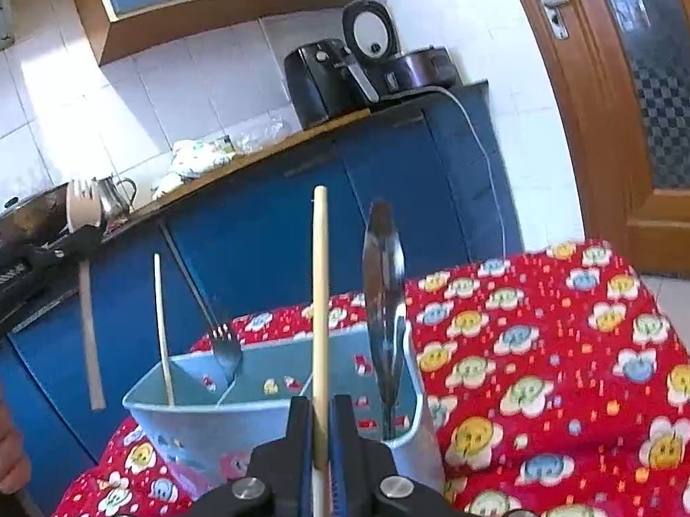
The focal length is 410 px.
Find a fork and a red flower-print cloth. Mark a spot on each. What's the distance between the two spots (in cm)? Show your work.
Fork: at (223, 339), depth ≈ 26.9 cm
Red flower-print cloth: at (571, 405), depth ≈ 23.3 cm
Difference in the image plane ≈ 23.7 cm
Depth difference = 26.9 - 23.3 = 3.6 cm
Total distance = √(difference in the image plane² + depth difference²) = √(23.7² + 3.6²) = 24.0 cm
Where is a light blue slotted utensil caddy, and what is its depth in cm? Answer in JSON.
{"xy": [208, 435], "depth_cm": 22.3}
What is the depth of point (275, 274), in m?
0.921
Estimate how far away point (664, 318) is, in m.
0.253
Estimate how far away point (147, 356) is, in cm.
77.5
